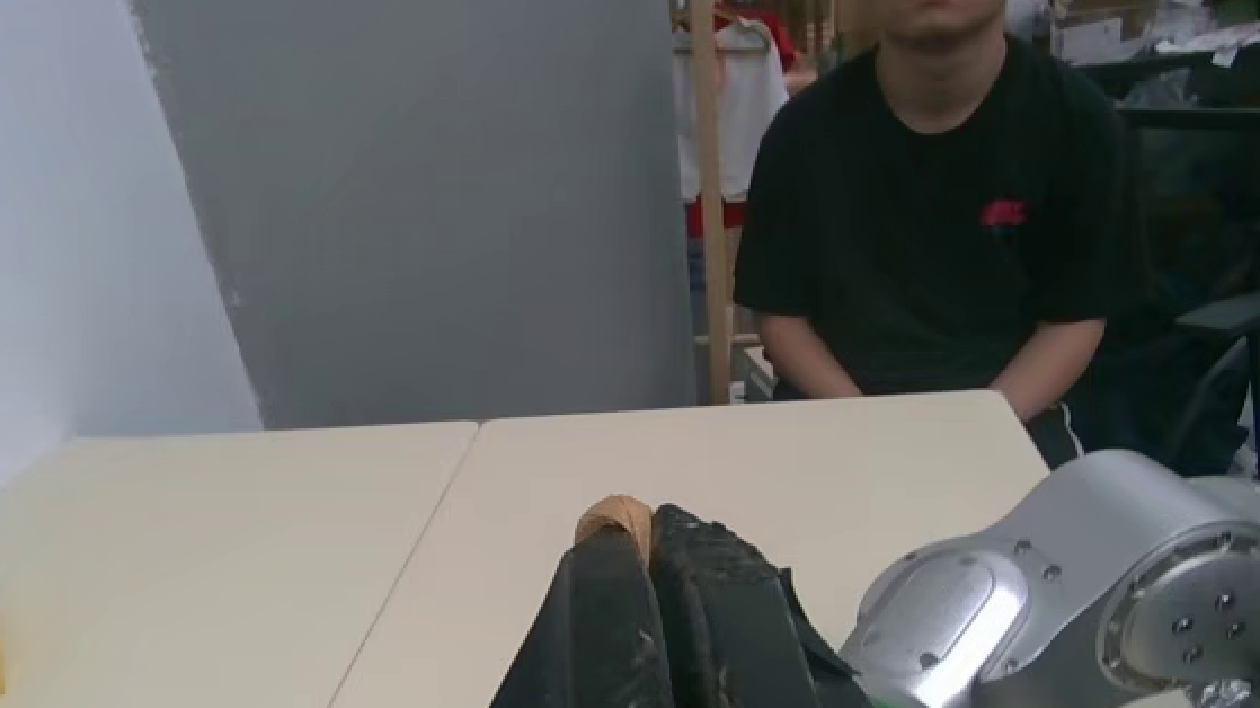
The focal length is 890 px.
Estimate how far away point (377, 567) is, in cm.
55.0
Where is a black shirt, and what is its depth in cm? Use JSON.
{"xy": [943, 219], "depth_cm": 92.6}
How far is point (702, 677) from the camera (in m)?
0.067
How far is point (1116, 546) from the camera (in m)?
0.223
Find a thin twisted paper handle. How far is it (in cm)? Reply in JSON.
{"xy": [623, 510], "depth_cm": 9.7}
